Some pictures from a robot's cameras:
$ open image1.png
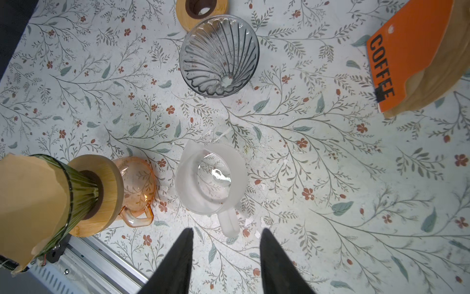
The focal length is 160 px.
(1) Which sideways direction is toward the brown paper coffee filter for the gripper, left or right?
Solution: left
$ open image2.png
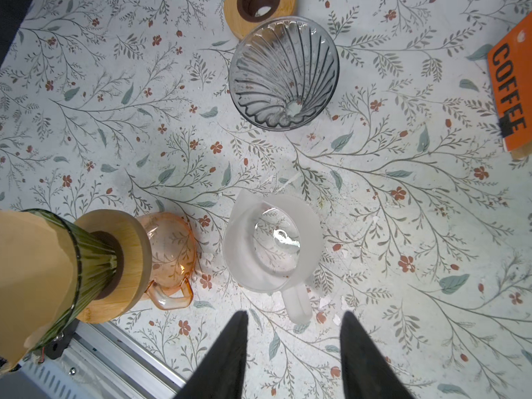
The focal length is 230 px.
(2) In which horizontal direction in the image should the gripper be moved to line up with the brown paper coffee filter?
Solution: left
